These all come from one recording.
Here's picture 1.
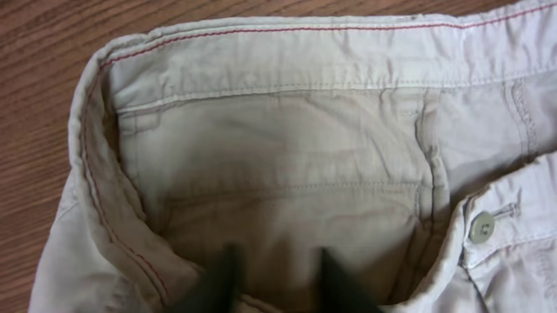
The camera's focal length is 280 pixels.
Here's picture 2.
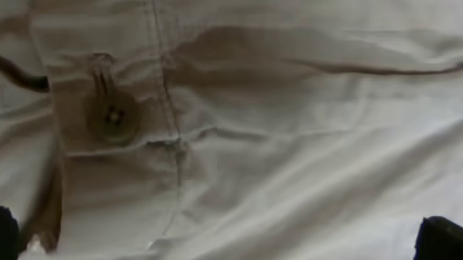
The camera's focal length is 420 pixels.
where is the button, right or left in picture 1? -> right
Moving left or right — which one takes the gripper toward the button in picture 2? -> left
